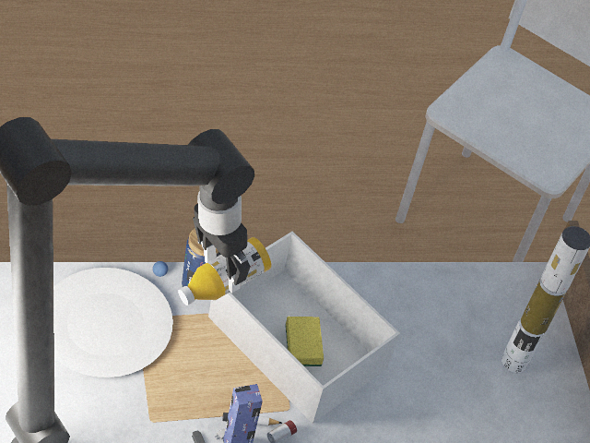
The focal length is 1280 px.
> From the camera, how far is the spot at [327, 339]?
Roughly 2.48 m.
> What distance separates the plate located at [109, 322] from the camera?
The depth is 2.43 m.
> I'm wondering how far the box located at [243, 414] is from the can located at [520, 350].
It's about 0.58 m.
> How far does the camera sit from the can located at [520, 350]?
Its depth is about 2.44 m.
> Estimate how far from the lens the box located at [243, 414] is.
Its depth is about 2.19 m.
> For the log: distance between the plate located at [109, 322] and the spot at [20, 327]?
It's about 0.56 m.
> How far away does the spot at [132, 68] sit from the point where this was shot?
Around 4.11 m.
